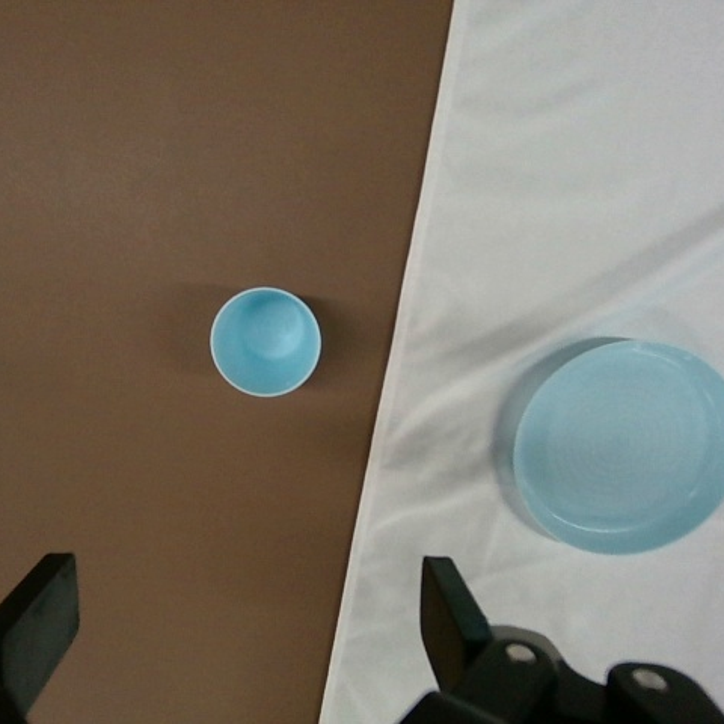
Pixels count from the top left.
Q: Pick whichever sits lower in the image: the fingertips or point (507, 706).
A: point (507, 706)
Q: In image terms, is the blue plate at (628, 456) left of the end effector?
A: no
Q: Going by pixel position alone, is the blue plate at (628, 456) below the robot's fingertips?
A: no
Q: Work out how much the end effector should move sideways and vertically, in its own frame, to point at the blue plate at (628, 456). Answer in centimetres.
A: 29.9 cm right, then 4.0 cm down
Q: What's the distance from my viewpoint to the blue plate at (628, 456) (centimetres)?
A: approx. 48.9 cm
